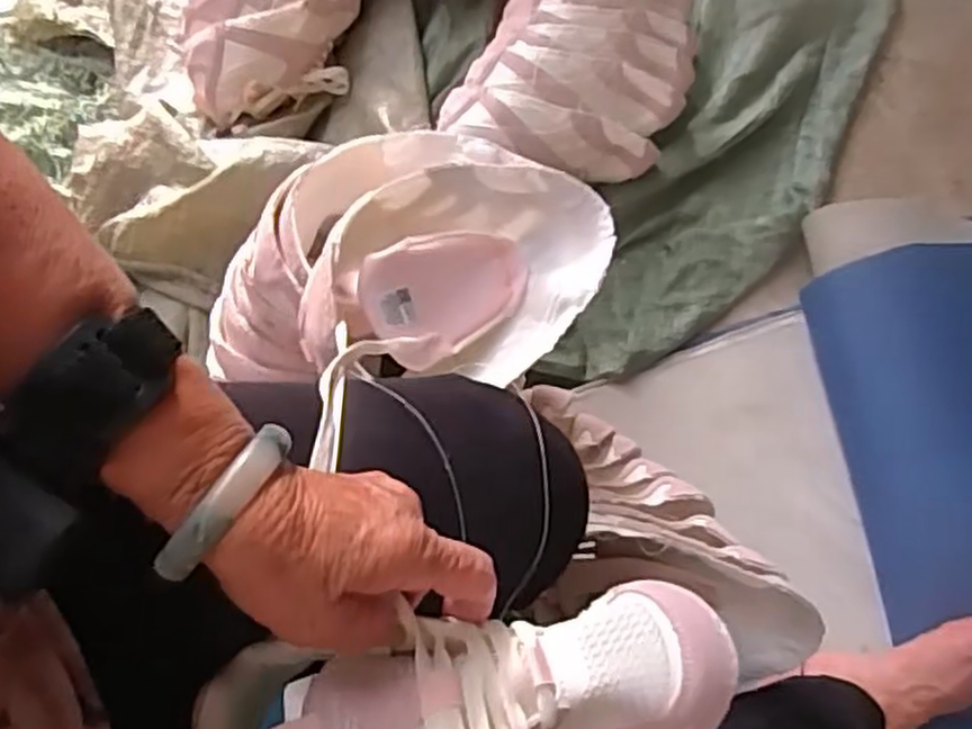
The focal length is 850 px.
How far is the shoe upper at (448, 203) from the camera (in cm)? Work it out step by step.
Edges: (308, 275), (605, 274)
Actual size ≈ 20.2 cm
Size in pixels = √((605 - 308)² + (275 - 274)²) = 297 px
Distance from the camera = focal length × actual size / size in pixels = 850 × 20.2 / 297 = 57.8 cm
